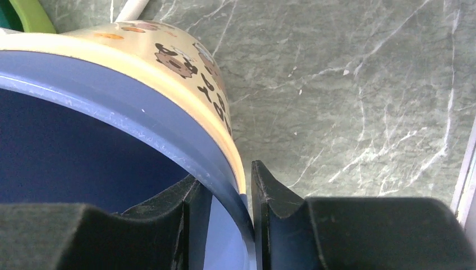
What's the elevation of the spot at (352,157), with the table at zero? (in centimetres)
It's 0.0 cm up.
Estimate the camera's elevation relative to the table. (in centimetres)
The camera is at 40.8 cm.
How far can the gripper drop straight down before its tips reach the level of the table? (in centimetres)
The tips are 26.5 cm up.
